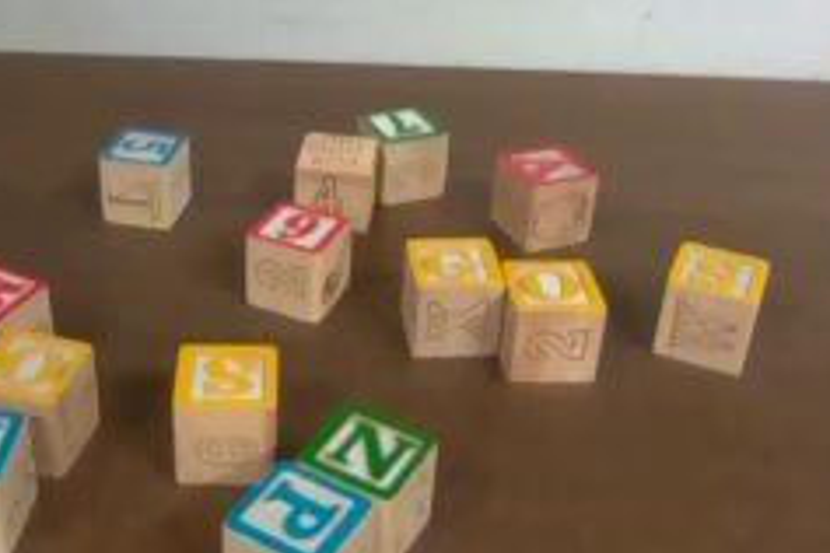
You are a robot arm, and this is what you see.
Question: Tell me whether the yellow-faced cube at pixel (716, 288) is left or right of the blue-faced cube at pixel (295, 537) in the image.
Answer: right

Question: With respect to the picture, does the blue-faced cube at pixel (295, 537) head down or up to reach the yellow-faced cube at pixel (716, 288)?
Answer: up

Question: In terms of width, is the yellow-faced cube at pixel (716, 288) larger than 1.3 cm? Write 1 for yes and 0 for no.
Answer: 1

